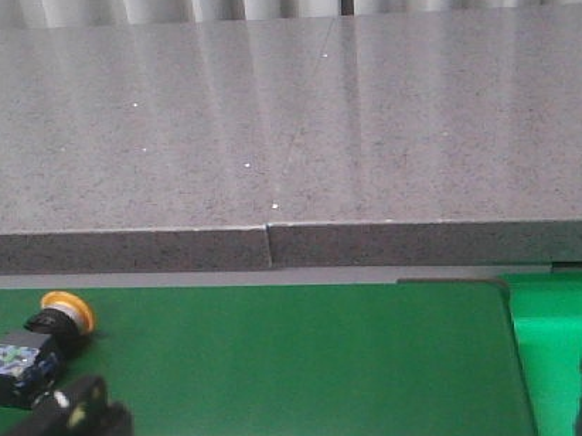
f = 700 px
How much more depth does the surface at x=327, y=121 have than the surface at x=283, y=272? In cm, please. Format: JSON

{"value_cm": 15.1}

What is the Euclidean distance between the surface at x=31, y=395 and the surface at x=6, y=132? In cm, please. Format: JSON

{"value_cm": 41.1}

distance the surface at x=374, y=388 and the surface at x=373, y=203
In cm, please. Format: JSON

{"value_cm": 18.2}

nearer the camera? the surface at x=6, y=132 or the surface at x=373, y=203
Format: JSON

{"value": "surface at x=373, y=203"}

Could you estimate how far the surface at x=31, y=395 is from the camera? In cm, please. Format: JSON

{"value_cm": 43.8}

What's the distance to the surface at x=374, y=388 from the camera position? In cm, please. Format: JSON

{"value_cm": 41.8}

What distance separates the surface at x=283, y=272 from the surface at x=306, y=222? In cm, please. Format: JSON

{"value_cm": 5.0}

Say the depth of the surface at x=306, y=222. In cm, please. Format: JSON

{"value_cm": 54.2}

